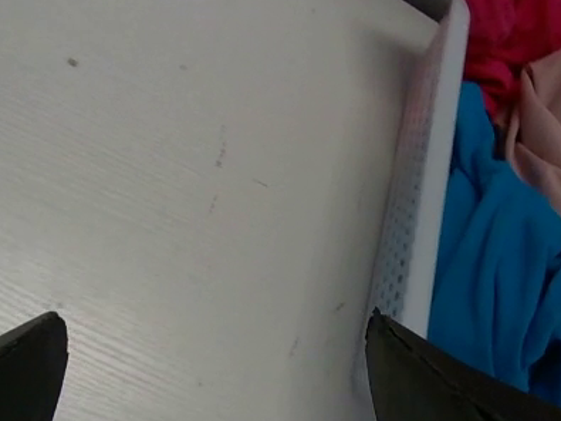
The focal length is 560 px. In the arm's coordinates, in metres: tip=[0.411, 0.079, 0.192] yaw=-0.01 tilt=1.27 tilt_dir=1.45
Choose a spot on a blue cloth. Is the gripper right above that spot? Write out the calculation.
Blue cloth: at (520, 310)
Going straight down, the gripper lands at: (117, 403)
Offset right in the image: about 0.161 m
Offset up in the image: about 0.036 m
Image right, in the arm's axes = (cos(yaw), sin(yaw)) = (cos(-0.01), sin(-0.01)) = (1.000, -0.010)
Image up, in the arm's axes = (-sin(yaw), cos(yaw)) = (0.010, 1.000)
Move = offset right * image right + offset up * image up = 0.161 * (1.000, -0.010) + 0.036 * (0.010, 1.000) = (0.161, 0.034) m
Goal = tip + move = (0.411, 0.079) + (0.161, 0.034) = (0.572, 0.113) m
Distance to move = sqrt(0.161^2 + 0.034^2) = 0.165 m
Lined up (within 0.02 m)? 0.165 >= 0.02, so no
